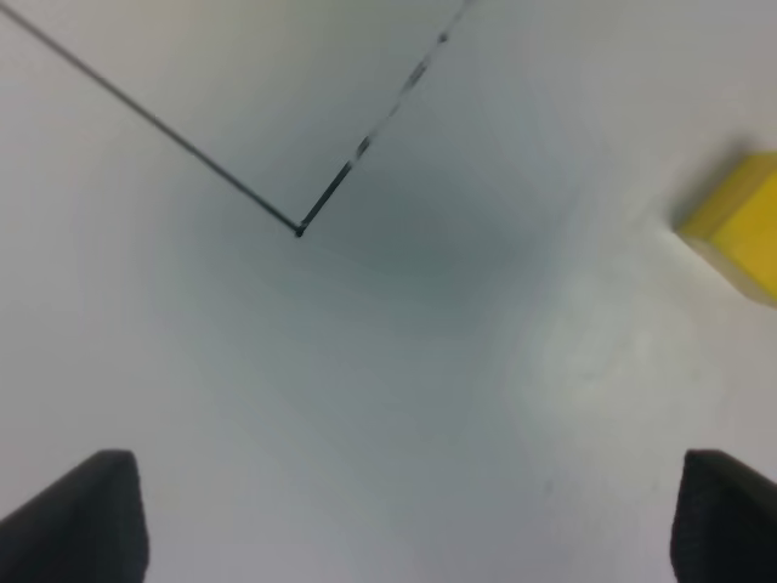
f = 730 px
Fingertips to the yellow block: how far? 0.182 m
